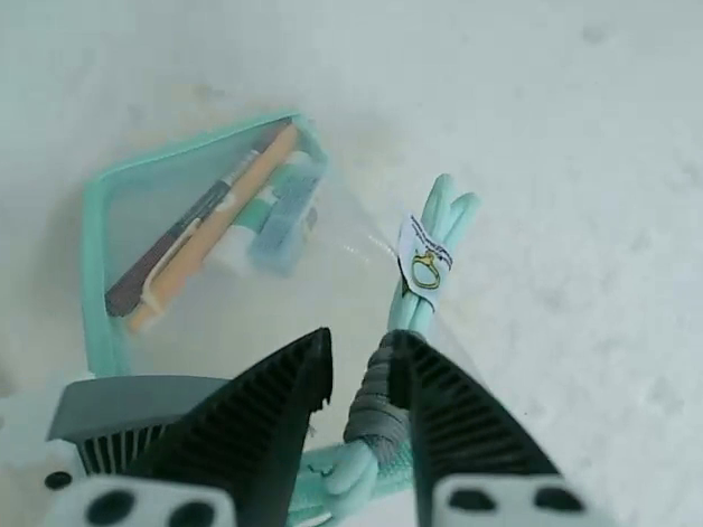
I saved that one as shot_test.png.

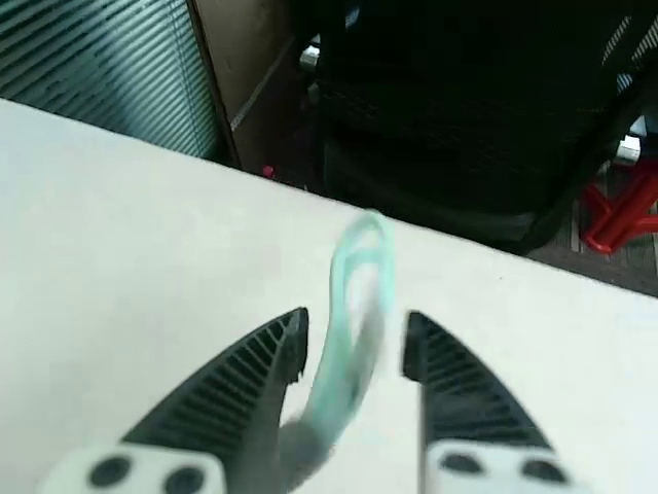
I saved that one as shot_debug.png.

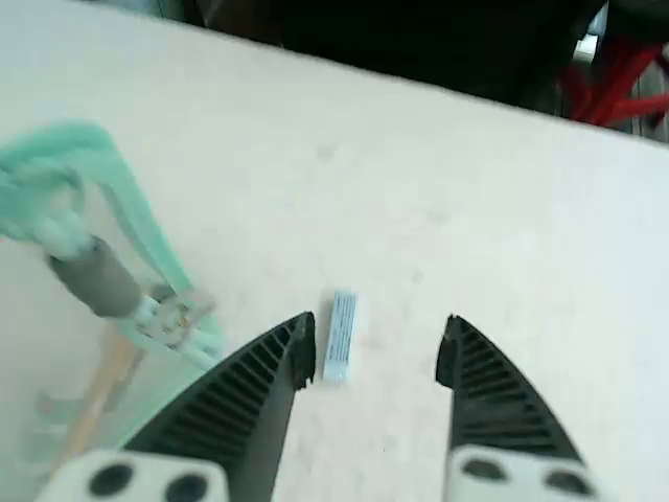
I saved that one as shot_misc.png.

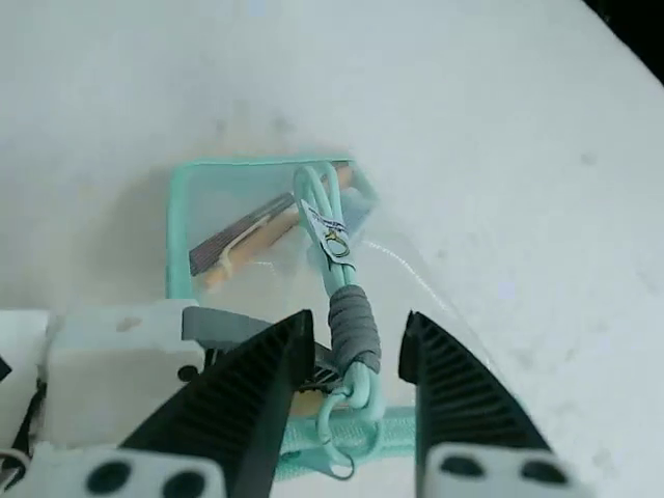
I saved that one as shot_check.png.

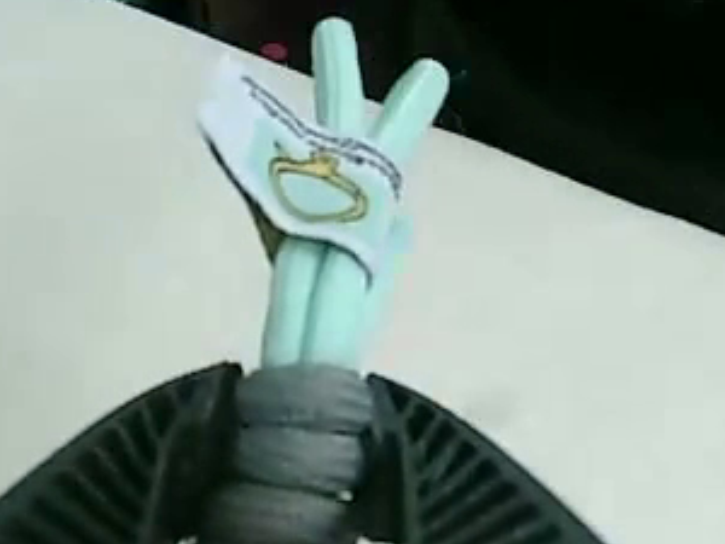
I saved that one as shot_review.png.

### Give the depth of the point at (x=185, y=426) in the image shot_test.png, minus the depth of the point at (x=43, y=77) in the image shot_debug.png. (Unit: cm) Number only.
-69.6

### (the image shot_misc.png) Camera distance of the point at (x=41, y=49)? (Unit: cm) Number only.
45.8

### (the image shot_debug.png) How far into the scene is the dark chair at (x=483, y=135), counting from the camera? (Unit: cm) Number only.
57.1

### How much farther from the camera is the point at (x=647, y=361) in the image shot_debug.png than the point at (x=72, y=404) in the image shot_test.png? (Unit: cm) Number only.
20.5

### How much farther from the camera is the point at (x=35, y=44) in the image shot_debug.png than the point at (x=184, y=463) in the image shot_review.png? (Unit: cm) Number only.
63.2

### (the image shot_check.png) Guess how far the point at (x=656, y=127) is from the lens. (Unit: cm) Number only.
40.7

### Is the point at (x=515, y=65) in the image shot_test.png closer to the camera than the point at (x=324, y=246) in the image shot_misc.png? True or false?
true

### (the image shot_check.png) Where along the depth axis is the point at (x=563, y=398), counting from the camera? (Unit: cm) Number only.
34.4

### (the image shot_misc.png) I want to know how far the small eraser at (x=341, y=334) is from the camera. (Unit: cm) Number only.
33.4

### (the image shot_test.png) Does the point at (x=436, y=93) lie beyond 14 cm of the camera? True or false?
true

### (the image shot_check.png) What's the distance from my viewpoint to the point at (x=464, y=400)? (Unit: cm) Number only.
9.5

